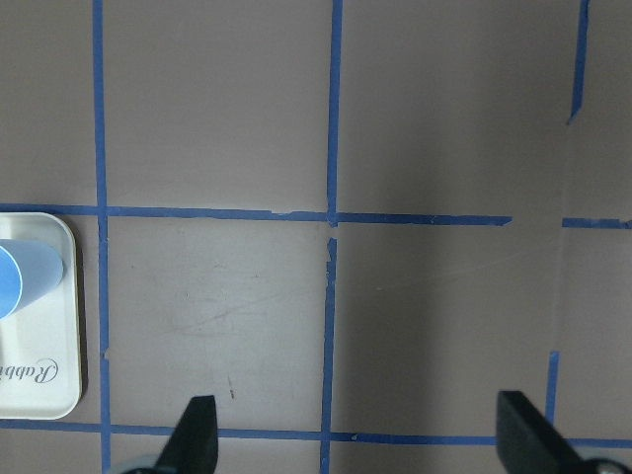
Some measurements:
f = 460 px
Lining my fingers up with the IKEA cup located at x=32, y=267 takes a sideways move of 27.8cm to the left.
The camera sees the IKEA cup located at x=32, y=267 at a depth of 42.0cm.
